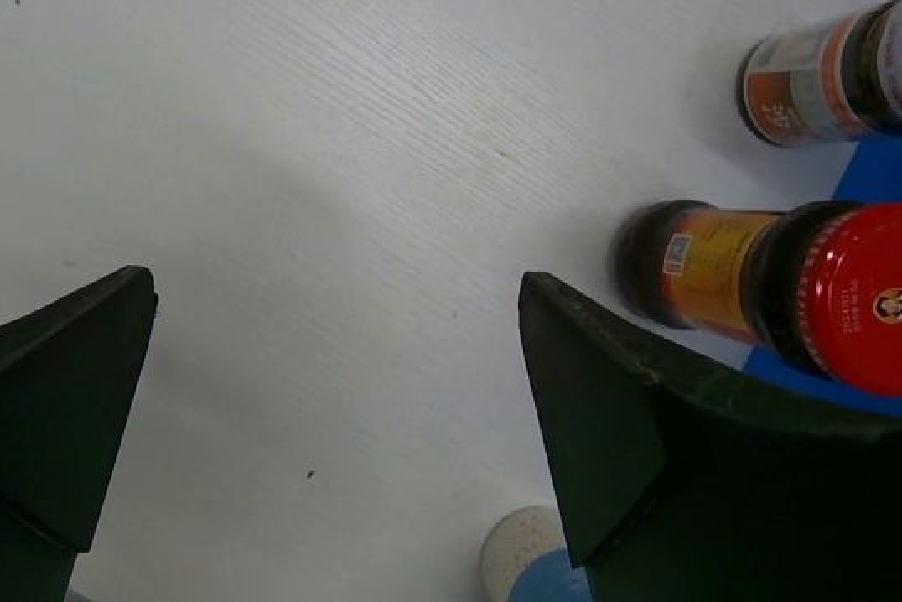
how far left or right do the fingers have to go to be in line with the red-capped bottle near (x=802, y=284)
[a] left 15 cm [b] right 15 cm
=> b
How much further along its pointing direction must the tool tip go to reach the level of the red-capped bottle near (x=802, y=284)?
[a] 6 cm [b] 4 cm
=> b
